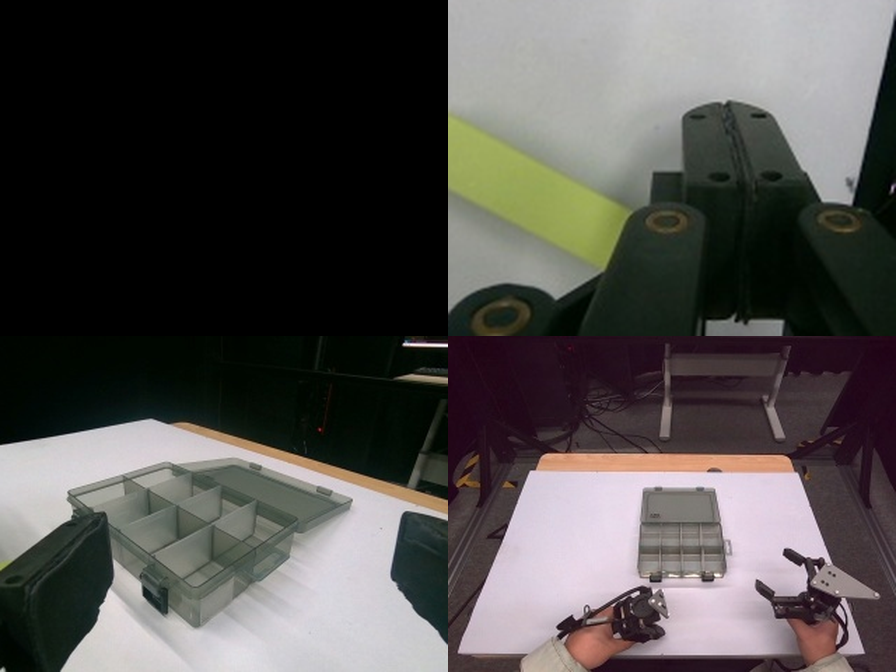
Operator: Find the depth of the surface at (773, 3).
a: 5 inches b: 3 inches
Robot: a
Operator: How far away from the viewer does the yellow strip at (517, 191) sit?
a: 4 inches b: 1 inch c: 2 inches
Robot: a
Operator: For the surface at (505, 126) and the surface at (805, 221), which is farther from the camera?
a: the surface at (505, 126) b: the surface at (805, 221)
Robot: a
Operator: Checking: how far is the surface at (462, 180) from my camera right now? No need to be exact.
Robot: 4 inches.
